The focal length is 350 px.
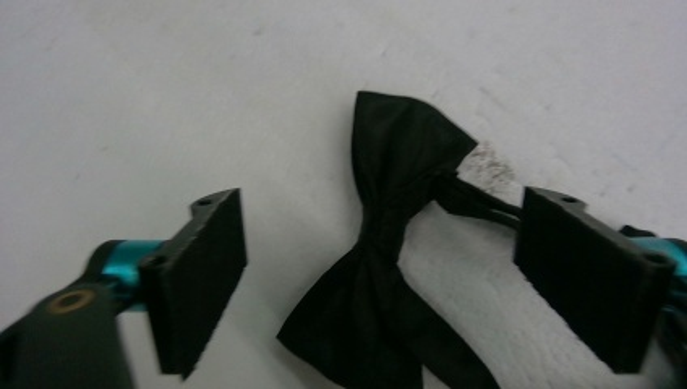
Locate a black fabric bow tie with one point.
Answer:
[381,268]

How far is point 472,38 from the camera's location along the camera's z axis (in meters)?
0.150

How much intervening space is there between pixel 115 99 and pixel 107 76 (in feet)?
0.042

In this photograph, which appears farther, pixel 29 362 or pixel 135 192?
pixel 135 192

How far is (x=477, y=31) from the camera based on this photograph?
0.151m

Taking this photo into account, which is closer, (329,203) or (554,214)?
(554,214)

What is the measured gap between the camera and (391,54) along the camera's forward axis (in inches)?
5.87

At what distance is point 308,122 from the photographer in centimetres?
14.2

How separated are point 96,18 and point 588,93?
0.712 feet

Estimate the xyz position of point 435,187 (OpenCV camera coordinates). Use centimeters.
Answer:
(3.2, -0.2, 12.3)

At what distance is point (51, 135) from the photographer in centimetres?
14.5

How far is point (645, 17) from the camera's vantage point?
149mm

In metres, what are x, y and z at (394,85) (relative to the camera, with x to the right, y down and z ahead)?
(0.021, -0.045, 0.145)

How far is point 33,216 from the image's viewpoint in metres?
0.136

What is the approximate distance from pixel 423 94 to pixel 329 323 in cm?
9.5

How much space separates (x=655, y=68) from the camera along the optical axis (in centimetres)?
14.2

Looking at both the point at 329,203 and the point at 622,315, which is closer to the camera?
the point at 622,315
